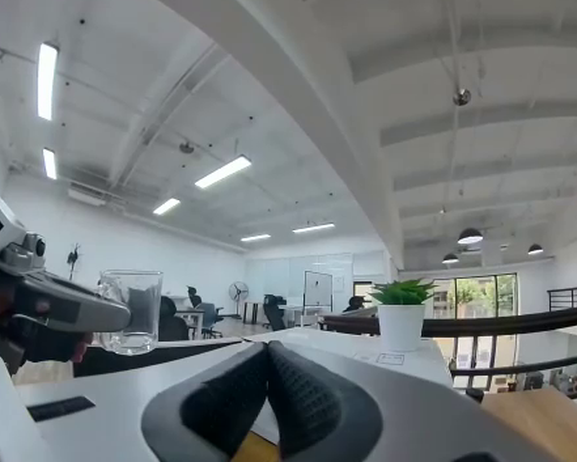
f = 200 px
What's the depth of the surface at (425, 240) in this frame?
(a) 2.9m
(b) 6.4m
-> b
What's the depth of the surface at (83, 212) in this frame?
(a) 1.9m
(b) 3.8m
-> b
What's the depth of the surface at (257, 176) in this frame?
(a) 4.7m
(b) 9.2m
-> a
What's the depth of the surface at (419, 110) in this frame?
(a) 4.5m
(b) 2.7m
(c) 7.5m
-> b
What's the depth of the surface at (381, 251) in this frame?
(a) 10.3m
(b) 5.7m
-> b
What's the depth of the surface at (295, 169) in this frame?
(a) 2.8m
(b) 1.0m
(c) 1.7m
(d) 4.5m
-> d
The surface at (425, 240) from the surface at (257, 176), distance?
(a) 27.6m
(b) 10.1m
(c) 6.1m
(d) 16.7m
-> c
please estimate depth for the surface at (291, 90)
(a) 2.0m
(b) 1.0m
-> b
